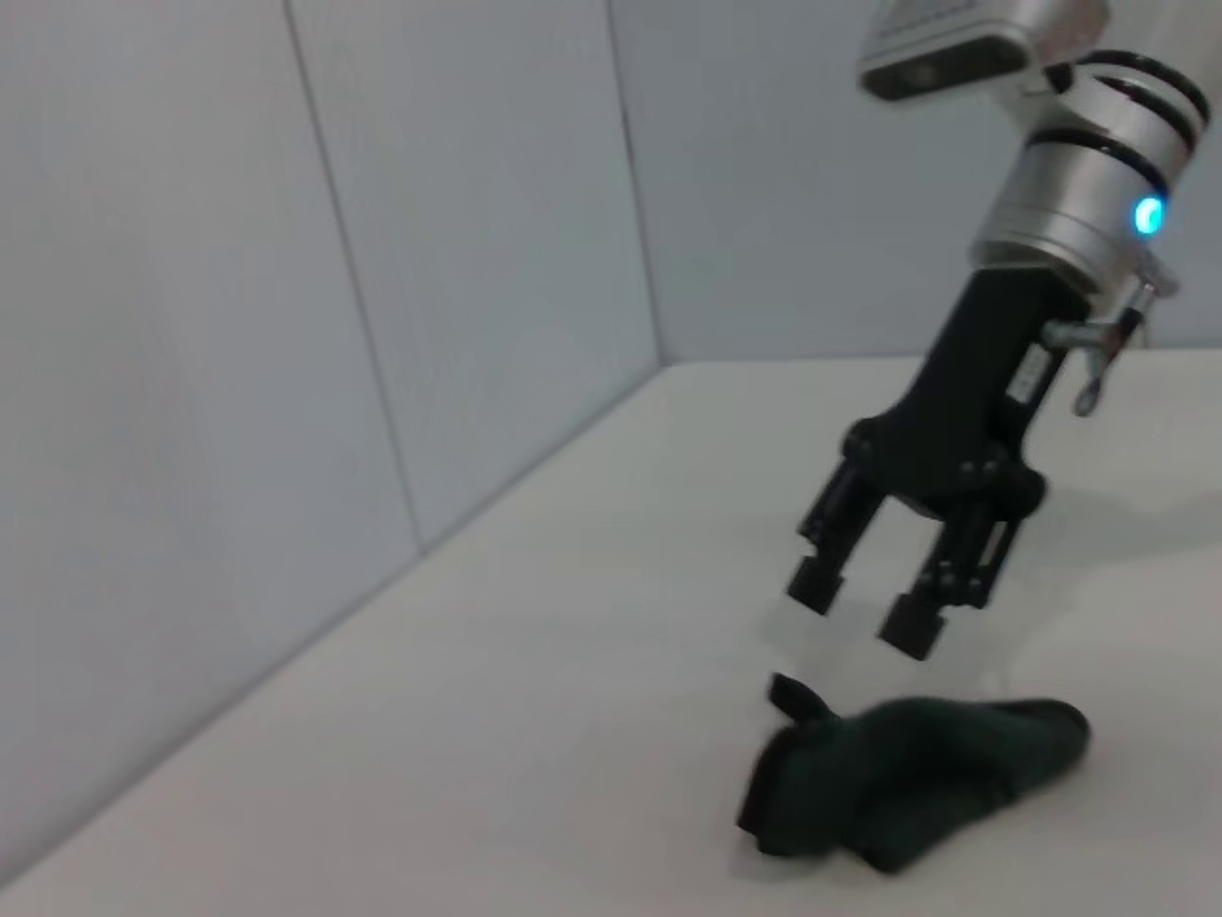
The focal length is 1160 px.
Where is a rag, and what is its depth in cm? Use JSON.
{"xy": [917, 774], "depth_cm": 41.5}
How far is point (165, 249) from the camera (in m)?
0.545
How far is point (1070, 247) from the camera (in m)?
0.426
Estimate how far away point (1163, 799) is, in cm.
42.8
